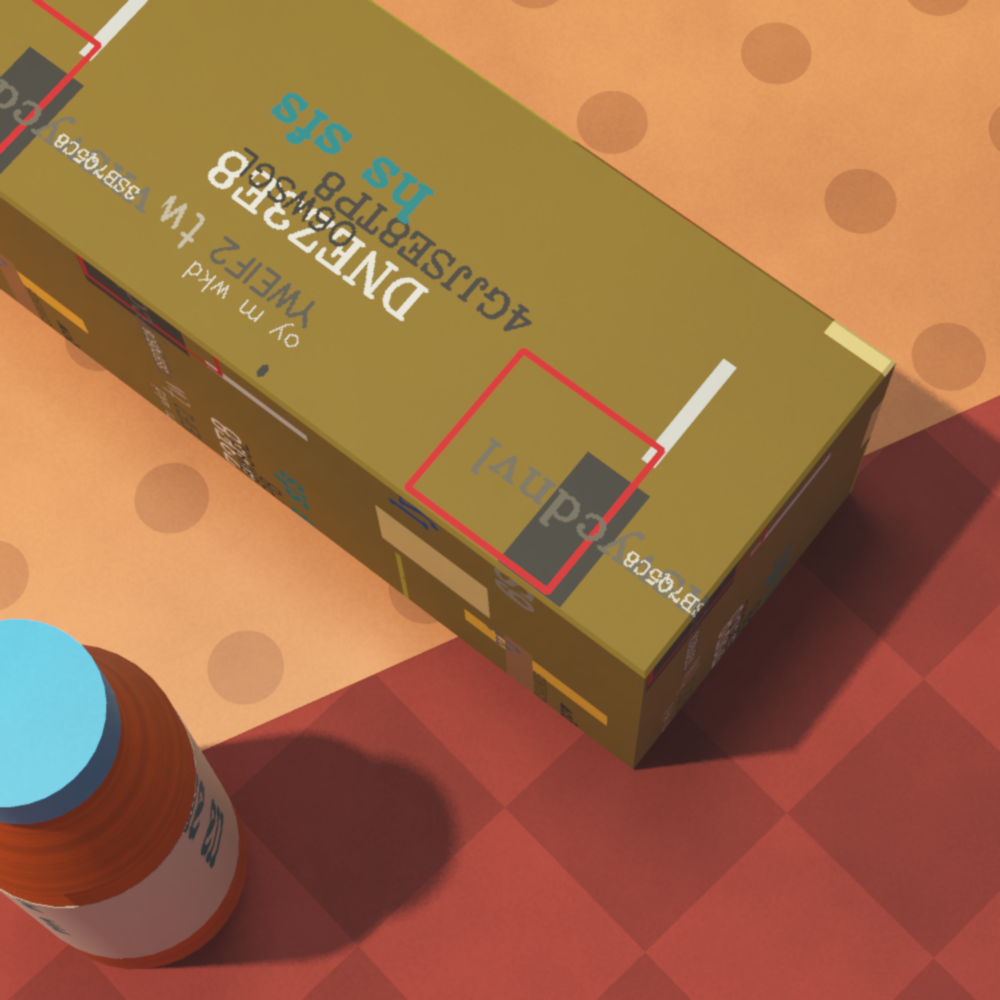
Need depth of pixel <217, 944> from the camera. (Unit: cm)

47.7 cm

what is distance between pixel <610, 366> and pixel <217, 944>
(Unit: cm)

14.3 cm

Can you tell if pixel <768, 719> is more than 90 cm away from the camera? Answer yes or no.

no

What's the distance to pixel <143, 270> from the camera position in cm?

44.7 cm

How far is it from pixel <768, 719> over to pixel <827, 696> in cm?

1.3 cm

